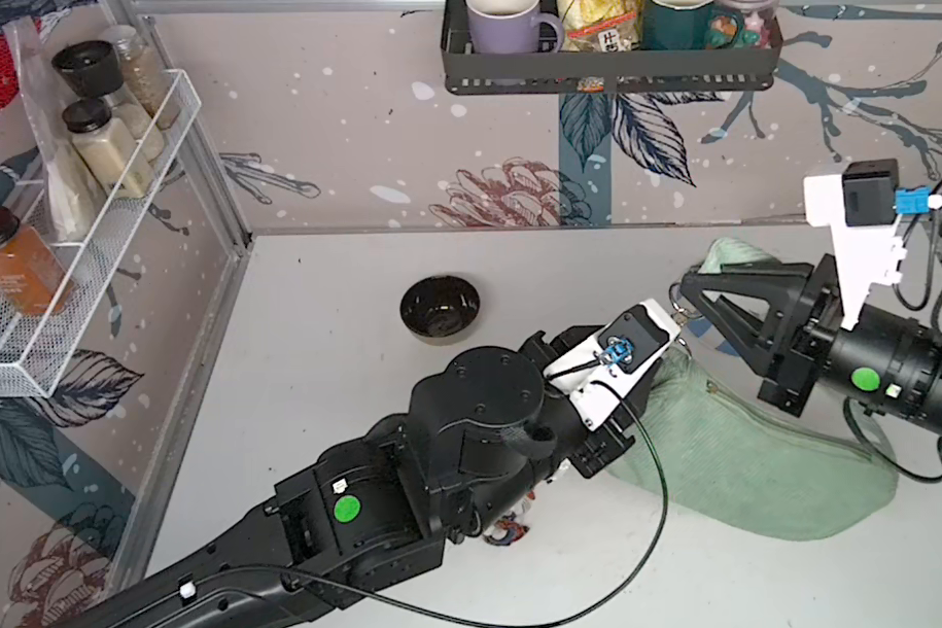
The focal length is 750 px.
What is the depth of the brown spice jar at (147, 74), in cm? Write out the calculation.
Endpoints: (123, 25), (171, 122)
True size ≈ 12.0 cm
Apparent size = √((171 − 123)² + (122 − 25)²) = 108 px
Distance from the camera = focal length × true size ÷ apparent size = 750 × 12.0 ÷ 108 = 83.3 cm
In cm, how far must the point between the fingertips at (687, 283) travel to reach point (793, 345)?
8.1
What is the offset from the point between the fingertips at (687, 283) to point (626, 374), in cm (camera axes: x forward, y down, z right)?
-4.1, 5.6, -4.4
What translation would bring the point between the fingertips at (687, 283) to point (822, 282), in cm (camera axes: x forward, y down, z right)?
-4.2, 0.0, 7.5
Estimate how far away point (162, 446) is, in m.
1.040
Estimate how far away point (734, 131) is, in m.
1.185
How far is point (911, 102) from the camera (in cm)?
113.0
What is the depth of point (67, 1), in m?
0.873
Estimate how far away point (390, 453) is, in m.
0.472
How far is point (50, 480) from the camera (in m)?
0.838
